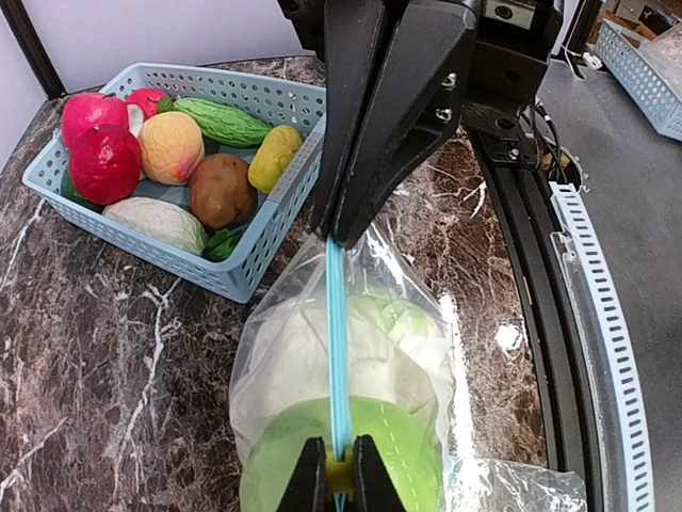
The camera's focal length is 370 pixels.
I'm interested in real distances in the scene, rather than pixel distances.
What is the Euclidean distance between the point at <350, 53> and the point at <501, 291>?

Best guess: 27.9 cm.

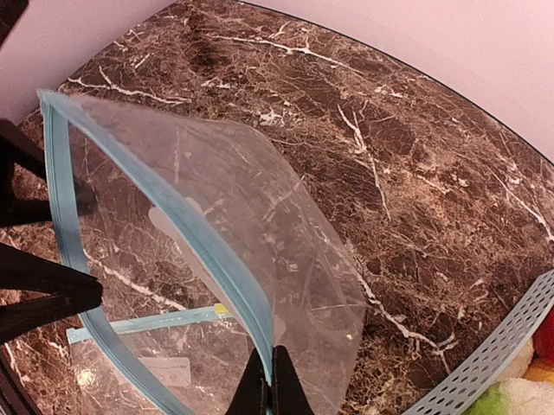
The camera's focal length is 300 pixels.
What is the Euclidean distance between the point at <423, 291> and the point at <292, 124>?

Best guess: 24.9 cm.

